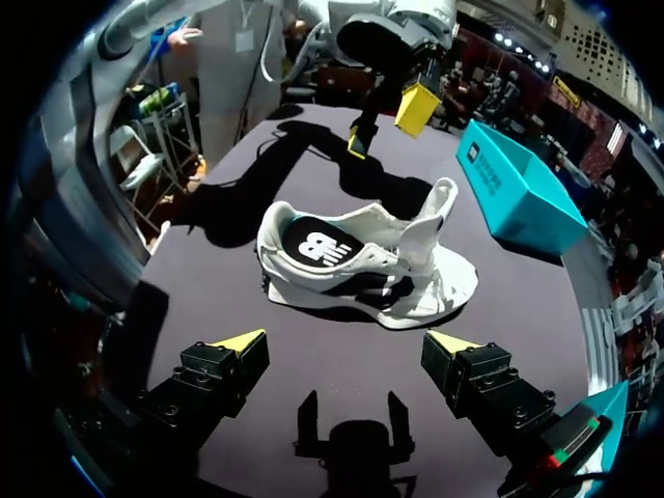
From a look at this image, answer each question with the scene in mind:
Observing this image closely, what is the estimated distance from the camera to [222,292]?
26.2 centimetres

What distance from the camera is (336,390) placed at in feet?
0.707

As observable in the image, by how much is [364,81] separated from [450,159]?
2136 mm

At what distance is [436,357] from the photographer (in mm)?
93

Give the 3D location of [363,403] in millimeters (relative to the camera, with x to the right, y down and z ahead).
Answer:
(19, 170, 210)

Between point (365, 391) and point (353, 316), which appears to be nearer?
point (365, 391)

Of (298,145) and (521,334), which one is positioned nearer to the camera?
(521,334)

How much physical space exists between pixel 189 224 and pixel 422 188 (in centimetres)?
48.3

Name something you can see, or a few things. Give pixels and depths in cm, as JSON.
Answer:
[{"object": "shoe", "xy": [364, 260], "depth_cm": 19.8}]

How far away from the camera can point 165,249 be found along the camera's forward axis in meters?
0.283

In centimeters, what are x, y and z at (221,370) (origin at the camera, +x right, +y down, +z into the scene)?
(-4.7, 4.3, 6.3)

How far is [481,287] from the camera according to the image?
1.047ft

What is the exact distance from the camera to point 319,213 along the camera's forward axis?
1.199 feet

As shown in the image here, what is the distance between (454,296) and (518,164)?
0.679 meters

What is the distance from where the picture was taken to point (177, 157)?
4.715 feet

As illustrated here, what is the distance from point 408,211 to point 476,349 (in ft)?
1.159

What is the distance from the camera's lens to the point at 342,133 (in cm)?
56.7

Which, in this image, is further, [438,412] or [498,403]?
[438,412]
